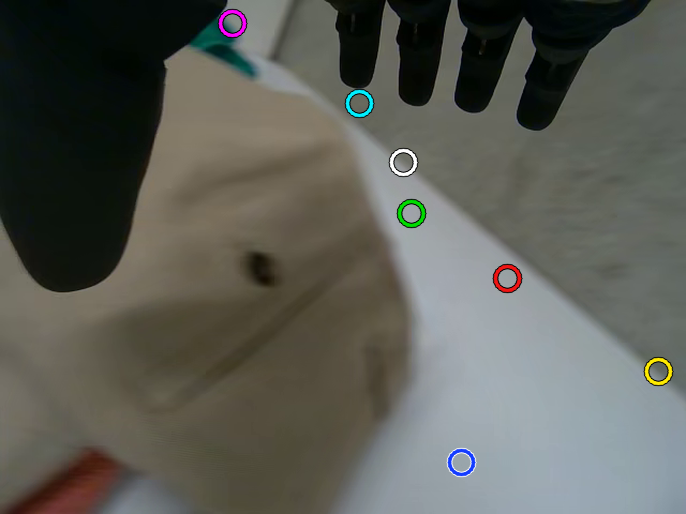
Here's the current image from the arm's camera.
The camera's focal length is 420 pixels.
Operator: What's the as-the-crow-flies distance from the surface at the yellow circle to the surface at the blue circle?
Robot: Close to 408 mm.
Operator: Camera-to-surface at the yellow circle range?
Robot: Around 563 mm.
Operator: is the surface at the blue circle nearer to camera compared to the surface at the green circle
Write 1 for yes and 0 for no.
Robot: 1
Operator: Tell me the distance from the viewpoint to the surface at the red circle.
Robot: It's about 588 mm away.
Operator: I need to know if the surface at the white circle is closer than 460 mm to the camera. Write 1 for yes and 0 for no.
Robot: 0
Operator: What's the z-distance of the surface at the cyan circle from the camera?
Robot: Somewhere near 816 mm.
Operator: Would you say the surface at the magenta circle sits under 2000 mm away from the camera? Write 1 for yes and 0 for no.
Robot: 1
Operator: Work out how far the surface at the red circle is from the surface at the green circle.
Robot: My estimate is 164 mm.
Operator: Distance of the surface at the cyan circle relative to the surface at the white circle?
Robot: I'd say 154 mm.
